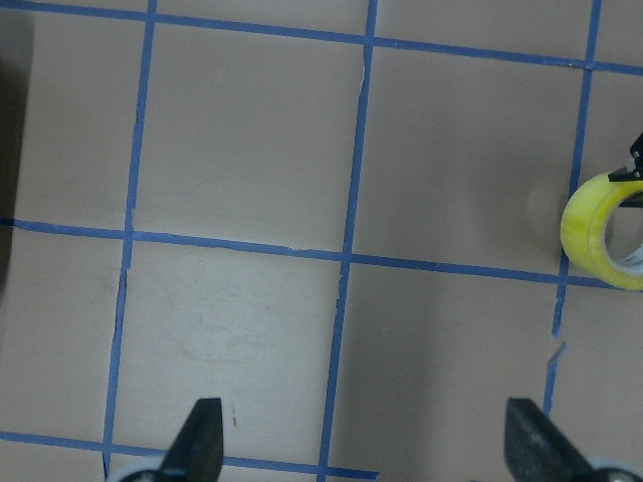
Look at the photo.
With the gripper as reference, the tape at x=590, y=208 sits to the right.
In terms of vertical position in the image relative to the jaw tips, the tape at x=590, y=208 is further up.
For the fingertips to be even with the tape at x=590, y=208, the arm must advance 293 mm.
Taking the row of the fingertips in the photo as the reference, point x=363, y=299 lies above it.
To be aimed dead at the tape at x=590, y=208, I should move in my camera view up.
